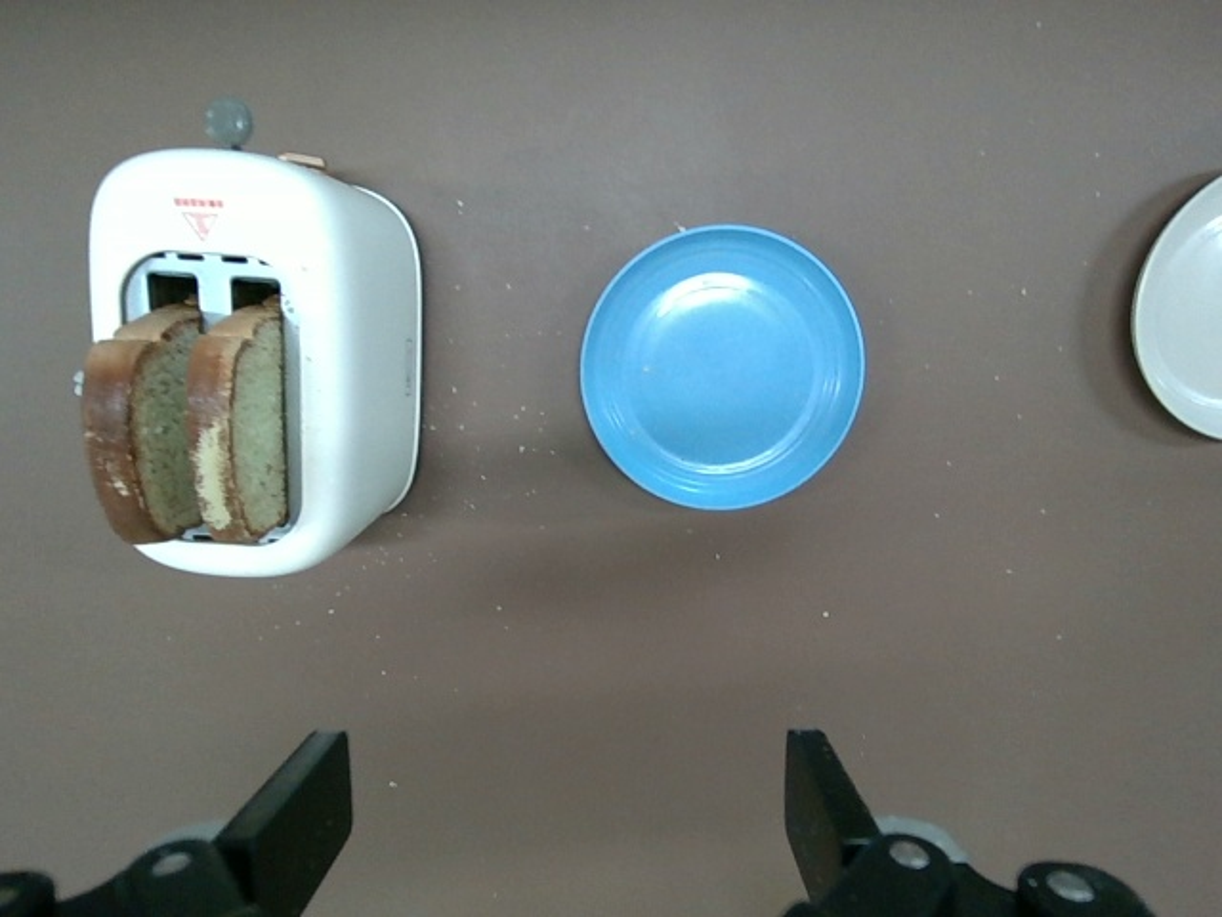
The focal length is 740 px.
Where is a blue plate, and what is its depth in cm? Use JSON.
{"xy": [722, 352], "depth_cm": 53.0}
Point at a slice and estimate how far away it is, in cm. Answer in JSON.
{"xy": [134, 392], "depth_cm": 31.8}
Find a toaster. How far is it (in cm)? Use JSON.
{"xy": [222, 228], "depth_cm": 36.0}
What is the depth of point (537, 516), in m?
0.56
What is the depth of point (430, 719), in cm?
59.7
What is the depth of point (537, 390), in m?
0.54
